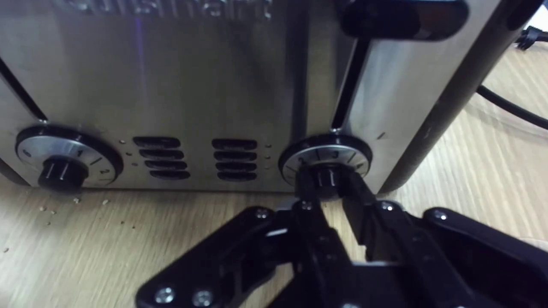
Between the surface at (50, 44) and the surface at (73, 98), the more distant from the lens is the surface at (73, 98).
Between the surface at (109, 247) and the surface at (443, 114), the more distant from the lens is the surface at (109, 247).
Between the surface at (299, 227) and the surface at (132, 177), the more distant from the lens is the surface at (132, 177).
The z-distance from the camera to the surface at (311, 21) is 10.7 cm.
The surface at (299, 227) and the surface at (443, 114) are 9.1 cm apart.
